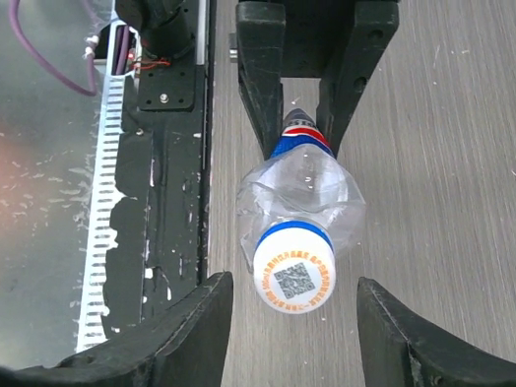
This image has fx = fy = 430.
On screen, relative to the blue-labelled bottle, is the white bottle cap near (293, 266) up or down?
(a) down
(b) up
(a) down
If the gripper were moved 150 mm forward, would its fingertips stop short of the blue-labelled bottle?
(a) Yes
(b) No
(b) No
